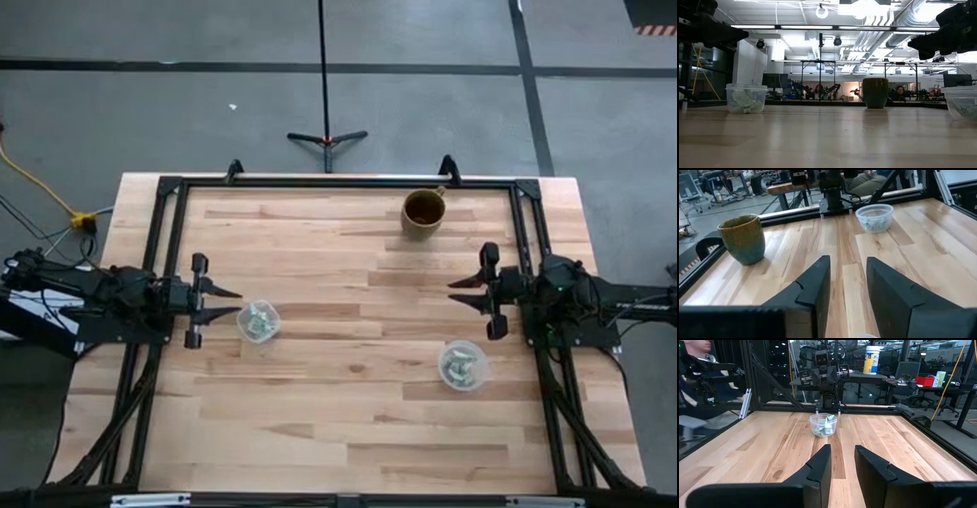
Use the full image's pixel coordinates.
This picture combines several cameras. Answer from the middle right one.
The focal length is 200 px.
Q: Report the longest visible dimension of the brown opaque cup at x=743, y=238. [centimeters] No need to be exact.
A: Around 13 cm
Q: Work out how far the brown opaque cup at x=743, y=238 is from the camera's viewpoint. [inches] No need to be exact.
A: Around 19 in
